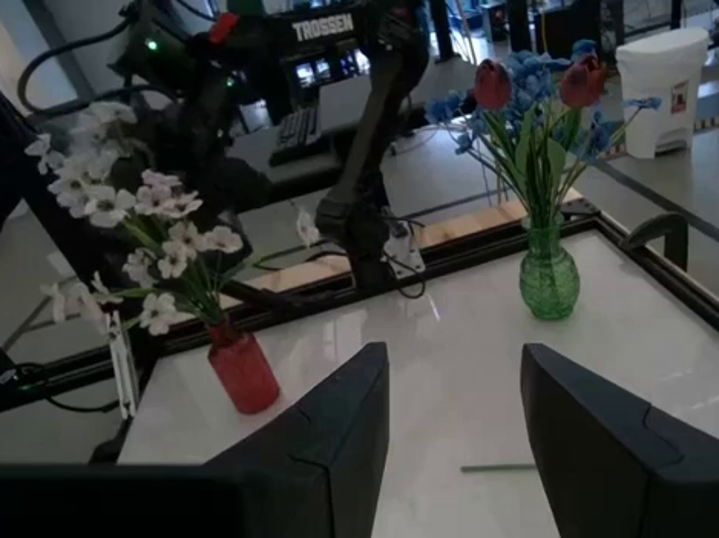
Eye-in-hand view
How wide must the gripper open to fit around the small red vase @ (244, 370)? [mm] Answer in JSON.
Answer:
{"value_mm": 58}
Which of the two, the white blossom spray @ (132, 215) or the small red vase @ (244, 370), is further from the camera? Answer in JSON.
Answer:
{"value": "small red vase"}
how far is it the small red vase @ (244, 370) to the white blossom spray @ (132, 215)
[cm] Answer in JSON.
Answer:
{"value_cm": 22.6}
